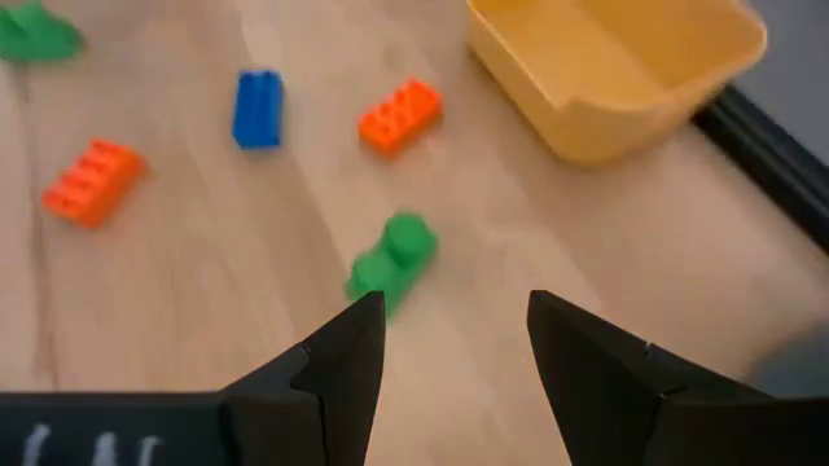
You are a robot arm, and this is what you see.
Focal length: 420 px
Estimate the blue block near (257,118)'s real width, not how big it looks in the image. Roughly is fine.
About 3 centimeters.
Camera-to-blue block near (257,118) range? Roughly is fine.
I'd estimate 32 centimeters.
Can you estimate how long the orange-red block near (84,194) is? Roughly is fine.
I'd put the orange-red block near (84,194) at 6 centimeters.
